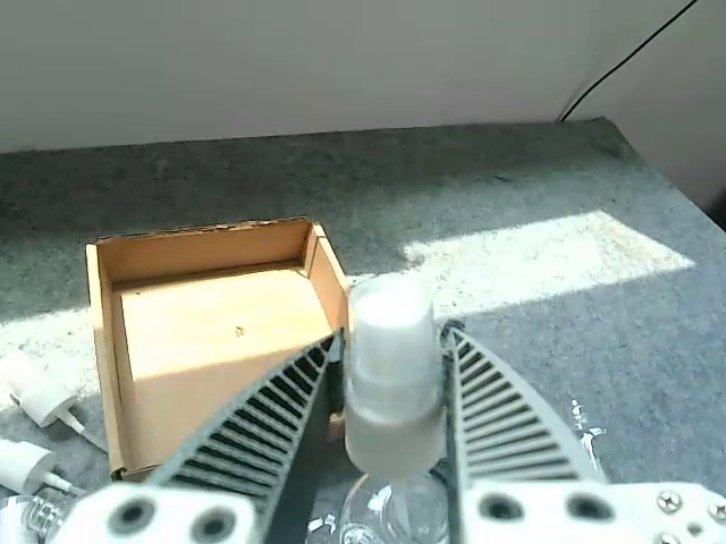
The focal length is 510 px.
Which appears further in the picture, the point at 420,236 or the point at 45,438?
the point at 420,236

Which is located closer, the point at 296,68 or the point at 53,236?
the point at 53,236

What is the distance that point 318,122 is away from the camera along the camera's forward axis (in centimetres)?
51.0

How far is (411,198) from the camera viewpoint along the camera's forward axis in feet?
1.60

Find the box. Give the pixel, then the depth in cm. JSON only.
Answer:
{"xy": [205, 329], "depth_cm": 34.2}

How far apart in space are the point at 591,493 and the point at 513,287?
1.239 feet

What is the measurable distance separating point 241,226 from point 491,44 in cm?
33.7

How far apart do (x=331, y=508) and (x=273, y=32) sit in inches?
14.11

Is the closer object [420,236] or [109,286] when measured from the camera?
[109,286]

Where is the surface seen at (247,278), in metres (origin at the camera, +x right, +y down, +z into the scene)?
(-0.084, 0.005, 0.378)

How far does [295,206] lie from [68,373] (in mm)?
215

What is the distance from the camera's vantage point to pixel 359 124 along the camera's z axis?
0.53 m

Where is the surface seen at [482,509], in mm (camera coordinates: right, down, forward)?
(18, 35, 75)

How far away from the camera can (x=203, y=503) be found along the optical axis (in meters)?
0.08

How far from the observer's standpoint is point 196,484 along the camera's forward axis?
3.35 inches

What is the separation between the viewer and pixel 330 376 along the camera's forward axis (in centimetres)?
12.7

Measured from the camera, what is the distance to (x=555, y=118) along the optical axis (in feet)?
2.17

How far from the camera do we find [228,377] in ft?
1.06
